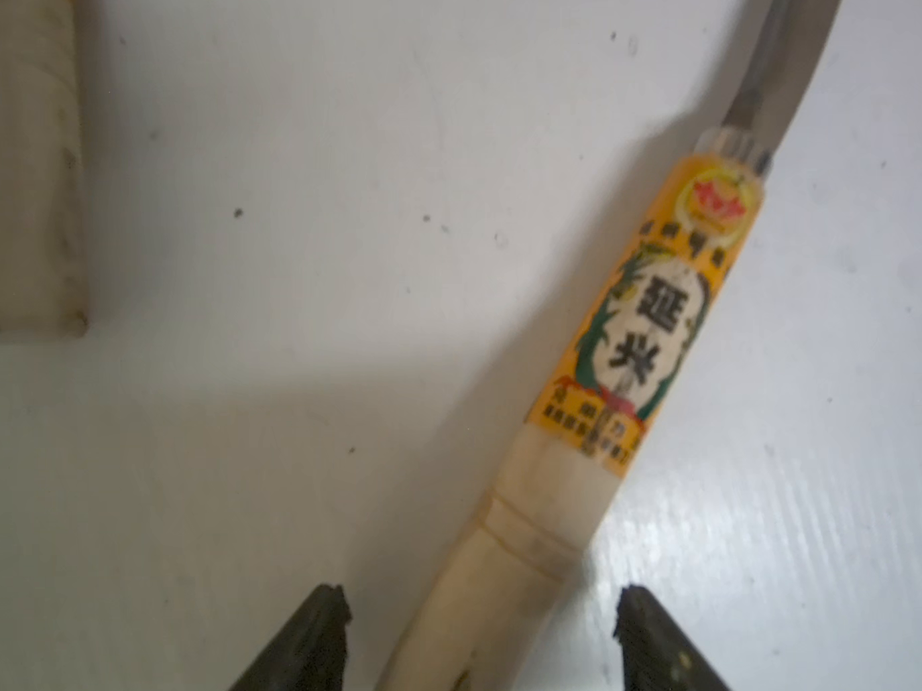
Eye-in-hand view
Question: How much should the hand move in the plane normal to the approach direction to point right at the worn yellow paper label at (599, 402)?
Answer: Shift 2.3 cm to the right and 4.0 cm up.

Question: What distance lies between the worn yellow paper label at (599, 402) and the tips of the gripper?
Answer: 4.8 cm, roughly.

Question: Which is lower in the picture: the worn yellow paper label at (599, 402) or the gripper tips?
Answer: The gripper tips are lower in the picture.

